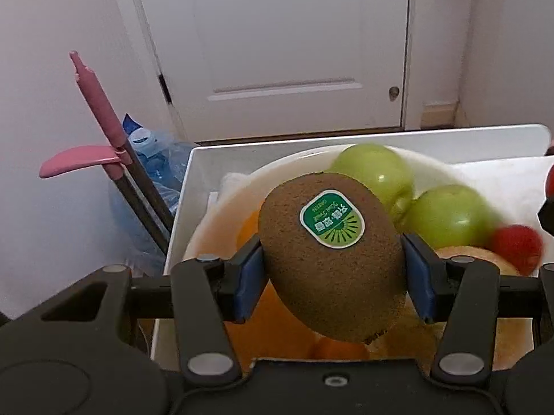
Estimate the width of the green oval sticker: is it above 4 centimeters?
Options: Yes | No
No
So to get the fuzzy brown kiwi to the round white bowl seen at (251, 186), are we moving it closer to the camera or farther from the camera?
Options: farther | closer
farther
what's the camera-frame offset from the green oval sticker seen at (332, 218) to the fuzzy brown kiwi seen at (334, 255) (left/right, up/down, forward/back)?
right: 0 centimeters, down: 1 centimeter, back: 1 centimeter
